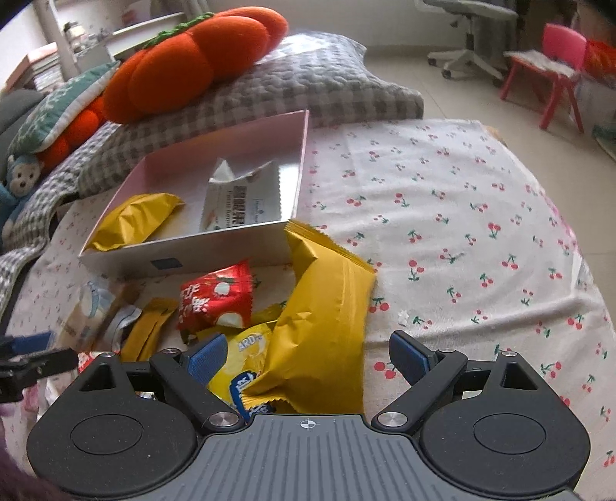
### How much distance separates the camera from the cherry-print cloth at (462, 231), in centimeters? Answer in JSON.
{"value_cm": 21.5}

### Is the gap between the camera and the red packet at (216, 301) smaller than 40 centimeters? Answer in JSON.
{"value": true}

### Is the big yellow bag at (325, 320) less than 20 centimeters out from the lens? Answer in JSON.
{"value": true}

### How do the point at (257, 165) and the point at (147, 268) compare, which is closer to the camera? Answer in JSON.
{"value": "point at (147, 268)"}

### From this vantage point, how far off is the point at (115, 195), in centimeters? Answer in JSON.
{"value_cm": 30.1}

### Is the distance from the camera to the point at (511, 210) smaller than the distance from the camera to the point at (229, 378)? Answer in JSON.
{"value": false}

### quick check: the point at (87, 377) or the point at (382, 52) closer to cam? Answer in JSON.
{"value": "point at (87, 377)"}

